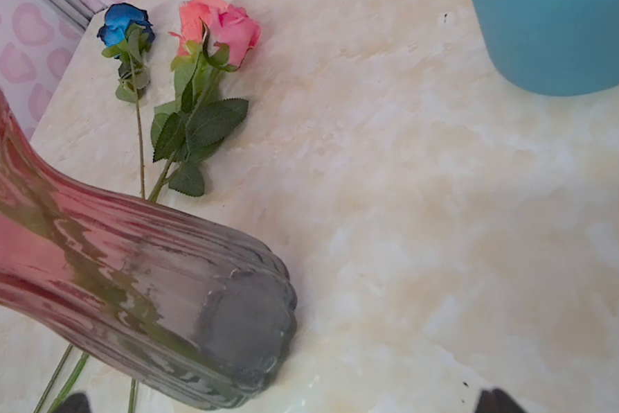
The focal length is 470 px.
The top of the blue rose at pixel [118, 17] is 6.0 cm above the table.
